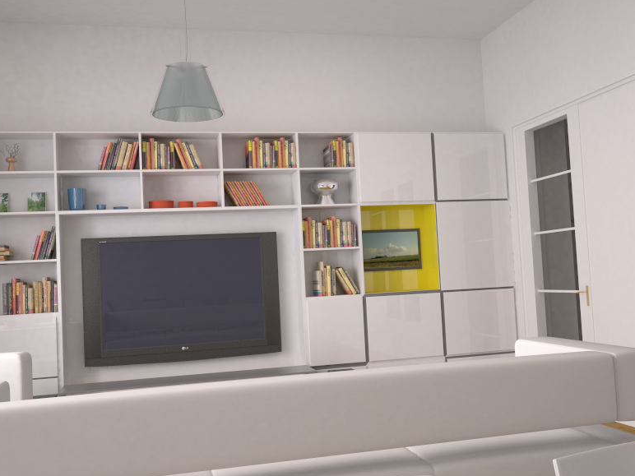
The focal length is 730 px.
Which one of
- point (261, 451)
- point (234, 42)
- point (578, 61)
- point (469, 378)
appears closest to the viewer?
point (261, 451)

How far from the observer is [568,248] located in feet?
22.3

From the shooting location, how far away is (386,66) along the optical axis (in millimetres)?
7074

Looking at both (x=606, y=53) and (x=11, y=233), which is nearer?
(x=606, y=53)

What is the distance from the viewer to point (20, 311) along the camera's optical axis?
19.4ft

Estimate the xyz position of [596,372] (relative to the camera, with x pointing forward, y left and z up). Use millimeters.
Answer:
(2706, -1048, -503)

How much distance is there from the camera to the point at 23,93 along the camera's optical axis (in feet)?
20.7

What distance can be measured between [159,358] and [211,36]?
9.61 feet

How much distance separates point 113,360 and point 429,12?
409 cm

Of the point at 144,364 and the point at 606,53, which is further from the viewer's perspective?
the point at 144,364

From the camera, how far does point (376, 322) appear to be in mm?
6490

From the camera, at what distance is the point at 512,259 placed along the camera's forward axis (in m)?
6.82

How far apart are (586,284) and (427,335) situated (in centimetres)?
154

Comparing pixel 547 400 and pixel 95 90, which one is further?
pixel 95 90

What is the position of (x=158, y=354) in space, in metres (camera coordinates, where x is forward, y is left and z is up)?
(6.29, 1.36, -1.00)

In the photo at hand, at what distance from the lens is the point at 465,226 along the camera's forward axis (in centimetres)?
674

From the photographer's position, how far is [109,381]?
595cm

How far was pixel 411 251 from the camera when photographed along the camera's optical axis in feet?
22.7

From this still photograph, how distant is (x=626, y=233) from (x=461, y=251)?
5.86ft

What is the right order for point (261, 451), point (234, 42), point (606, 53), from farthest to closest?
point (234, 42), point (606, 53), point (261, 451)

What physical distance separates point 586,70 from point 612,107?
1.51 feet

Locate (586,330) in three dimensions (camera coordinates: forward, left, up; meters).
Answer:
(5.69, -2.13, -0.73)

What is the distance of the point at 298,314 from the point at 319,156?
1.47m
